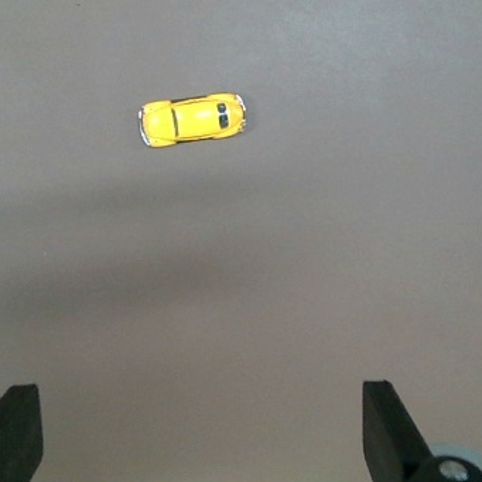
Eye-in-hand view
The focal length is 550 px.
The forward offset of the yellow beetle car seen at (x=209, y=118) from the gripper's fingertips along the gripper's axis is 40.8 cm.
Looking through the wrist camera, the vertical separation between the gripper's forward line and the yellow beetle car seen at (x=209, y=118) is 8.8 cm up.
